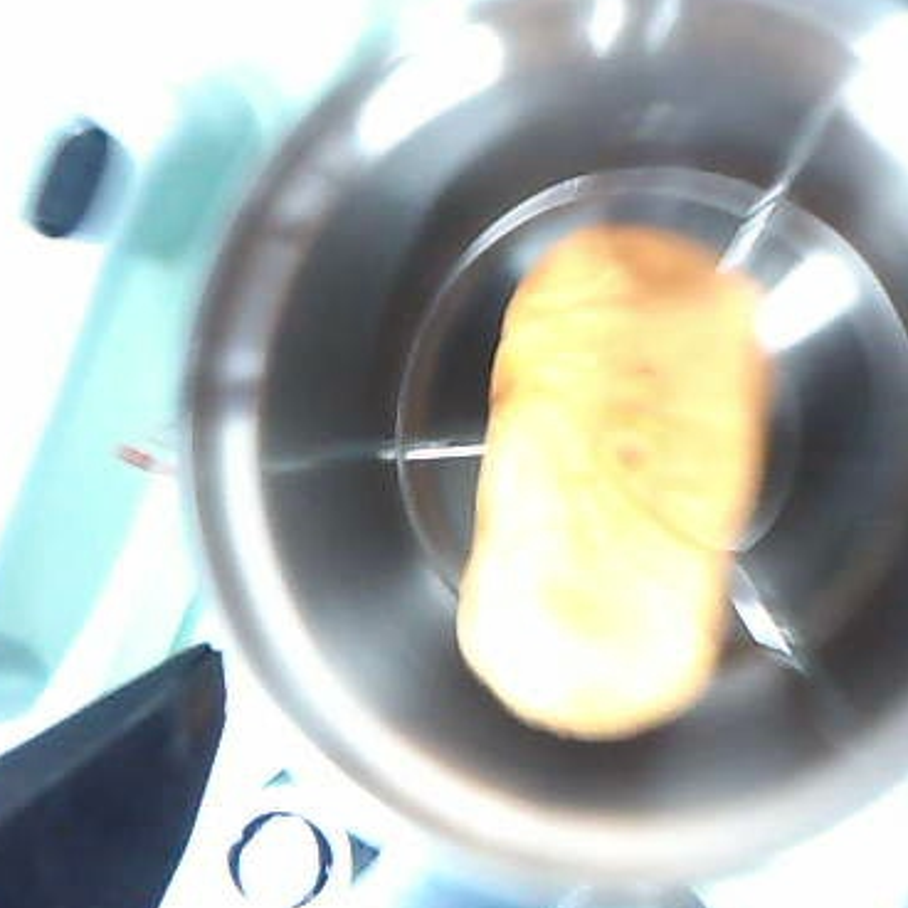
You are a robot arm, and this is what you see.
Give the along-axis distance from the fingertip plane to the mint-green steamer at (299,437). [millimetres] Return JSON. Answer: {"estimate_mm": 86}
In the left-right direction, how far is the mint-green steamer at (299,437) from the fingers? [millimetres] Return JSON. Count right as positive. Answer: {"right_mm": -60}
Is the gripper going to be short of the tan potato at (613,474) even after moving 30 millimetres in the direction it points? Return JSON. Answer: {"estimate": true}
